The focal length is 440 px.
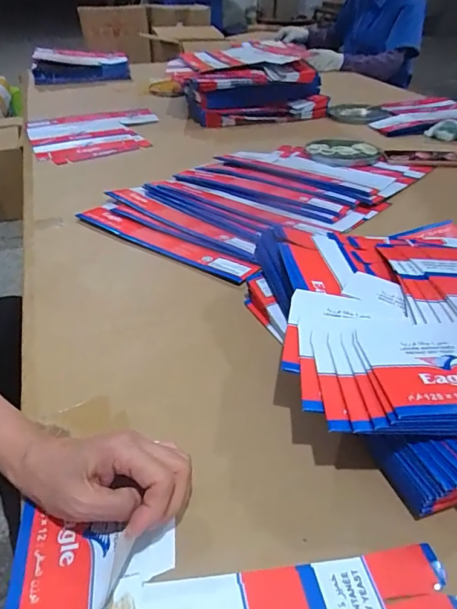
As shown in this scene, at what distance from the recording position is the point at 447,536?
326mm

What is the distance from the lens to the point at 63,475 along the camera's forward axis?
30.7 centimetres

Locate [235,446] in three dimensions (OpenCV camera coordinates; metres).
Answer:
(0.006, 0.128, 0.395)

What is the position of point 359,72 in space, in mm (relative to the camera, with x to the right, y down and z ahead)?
(495, -872, 1648)

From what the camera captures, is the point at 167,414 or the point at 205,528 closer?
the point at 205,528

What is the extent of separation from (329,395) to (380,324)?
105 millimetres

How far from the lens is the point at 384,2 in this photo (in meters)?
1.66

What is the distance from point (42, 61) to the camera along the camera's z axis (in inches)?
58.71

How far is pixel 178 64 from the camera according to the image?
121.1 cm

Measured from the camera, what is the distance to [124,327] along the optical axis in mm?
524

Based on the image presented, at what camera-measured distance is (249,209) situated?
766 mm

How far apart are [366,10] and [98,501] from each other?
6.808 feet

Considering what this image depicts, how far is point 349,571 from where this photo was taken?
12.05 inches

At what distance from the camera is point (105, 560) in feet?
1.03

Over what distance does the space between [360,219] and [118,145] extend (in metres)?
0.62

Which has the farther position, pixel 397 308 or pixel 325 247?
pixel 325 247

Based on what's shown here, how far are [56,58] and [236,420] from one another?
1.59 meters

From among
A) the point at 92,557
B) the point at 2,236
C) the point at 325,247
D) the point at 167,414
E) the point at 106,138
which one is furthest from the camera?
the point at 2,236

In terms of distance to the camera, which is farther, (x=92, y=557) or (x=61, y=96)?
(x=61, y=96)

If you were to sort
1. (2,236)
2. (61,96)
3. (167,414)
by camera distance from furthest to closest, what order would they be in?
1. (2,236)
2. (61,96)
3. (167,414)

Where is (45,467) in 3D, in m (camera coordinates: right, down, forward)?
(-0.132, 0.117, 0.315)

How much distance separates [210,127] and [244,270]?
0.69 meters

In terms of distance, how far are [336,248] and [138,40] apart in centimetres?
183.0
